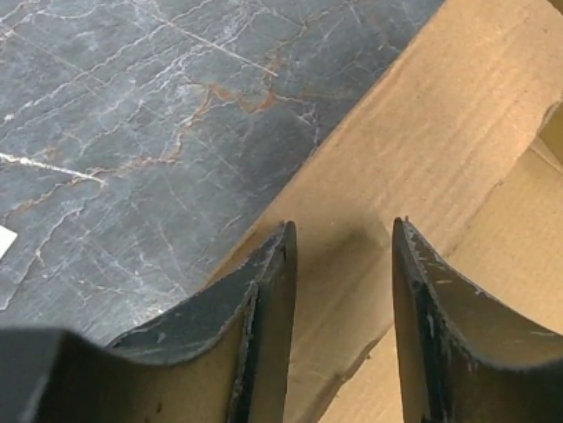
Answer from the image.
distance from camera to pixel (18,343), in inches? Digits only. 1.4
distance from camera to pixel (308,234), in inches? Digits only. 6.1
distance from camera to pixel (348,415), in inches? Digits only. 9.4
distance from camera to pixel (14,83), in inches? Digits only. 9.7
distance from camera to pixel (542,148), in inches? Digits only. 9.7
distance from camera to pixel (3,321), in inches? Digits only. 9.5
